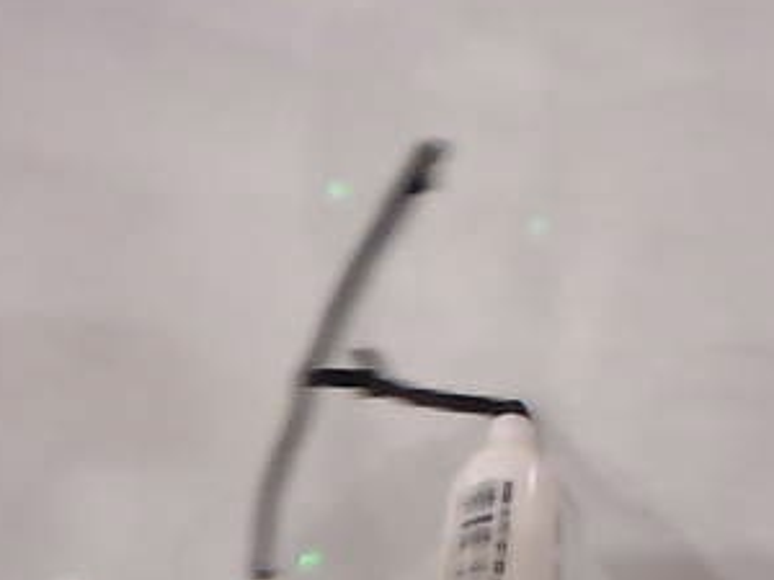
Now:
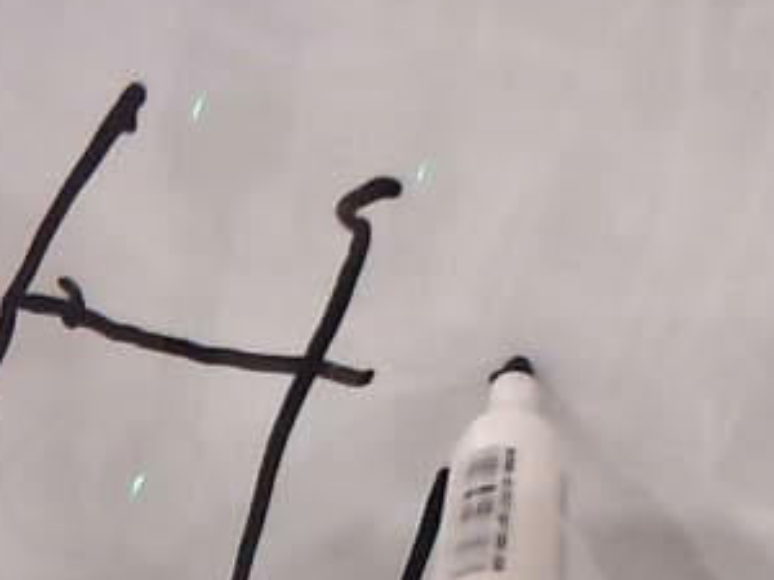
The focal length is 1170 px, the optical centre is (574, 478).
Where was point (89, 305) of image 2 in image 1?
[385, 373]
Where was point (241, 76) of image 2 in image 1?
[537, 115]
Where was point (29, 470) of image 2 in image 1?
[330, 548]
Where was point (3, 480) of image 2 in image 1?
[304, 561]
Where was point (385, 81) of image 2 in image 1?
[694, 98]
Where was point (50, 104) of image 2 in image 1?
[337, 173]
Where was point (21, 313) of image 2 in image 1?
[316, 389]
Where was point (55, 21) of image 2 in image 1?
[339, 88]
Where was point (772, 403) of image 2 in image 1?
out of view
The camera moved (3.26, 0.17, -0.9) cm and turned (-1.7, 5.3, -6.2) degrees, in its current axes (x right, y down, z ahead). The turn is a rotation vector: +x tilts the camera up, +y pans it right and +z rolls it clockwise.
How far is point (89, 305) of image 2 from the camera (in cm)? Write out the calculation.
Match in image 1: (385, 373)
Lens distortion: small
With the camera's turn undone = (385, 373) rotated by (1.7, -5.3, 6.2) degrees = (286, 309)
Shift in x = 286 − 89 = 197 px
Pixels from centre = 286 − 574 = -288 px
Depth = (focal length × move right − pixels from centre × move ahead) / shift = (1170 × 3.26 − (-288) × (-0.9)) / 197 = (3814.2 − 259.2) / 197 = 3555 / 197 = 18.0 cm
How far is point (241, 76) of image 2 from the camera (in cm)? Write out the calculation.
Match in image 1: (537, 115)
Lens distortion: small
With the camera's turn undone = (537, 115) rotated by (1.7, -5.3, 6.2) degrees = (469, 67)
Shift in x = 469 − 241 = 228 px
Pixels from centre = 469 − 574 = -105 px
Depth = (focal length × move right − pixels from centre × move ahead) / shift = (1170 × 3.26 − (-105) × (-0.9)) / 228 = (3814.2 − 94.5) / 228 = 3719.7 / 228 = 16.3 cm
